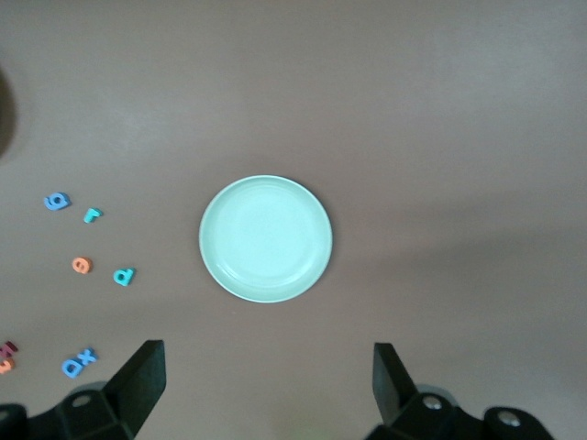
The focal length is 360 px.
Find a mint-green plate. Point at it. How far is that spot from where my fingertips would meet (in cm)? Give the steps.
Where the fingertips would meet: pixel (272, 350), depth ≈ 16.4 cm
Mint-green plate: pixel (266, 231), depth ≈ 55.5 cm
Forward = object depth - fingertip depth = 55.5 - 16.4 = 39.1 cm
Right of the fingertips ≈ -3.5 cm
Down from the fingertips ≈ -4.4 cm
Total distance = √(forward² + right² + down²) = √(39.1² + (-3.5)² + (-4.4)²) = 39.5 cm
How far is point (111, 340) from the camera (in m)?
0.600
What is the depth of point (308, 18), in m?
0.498
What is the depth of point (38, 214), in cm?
55.7
